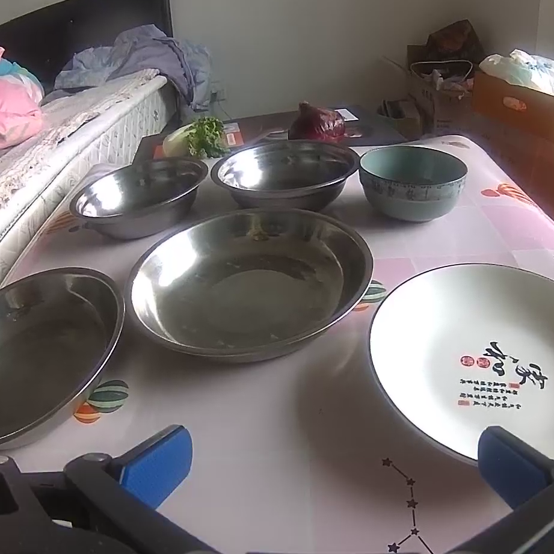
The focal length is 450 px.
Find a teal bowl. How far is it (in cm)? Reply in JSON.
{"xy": [435, 187], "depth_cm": 40.0}
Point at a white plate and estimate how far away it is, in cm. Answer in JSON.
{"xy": [458, 337], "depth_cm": 31.5}
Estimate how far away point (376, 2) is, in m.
1.542
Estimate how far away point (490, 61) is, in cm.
96.1
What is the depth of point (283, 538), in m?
0.214
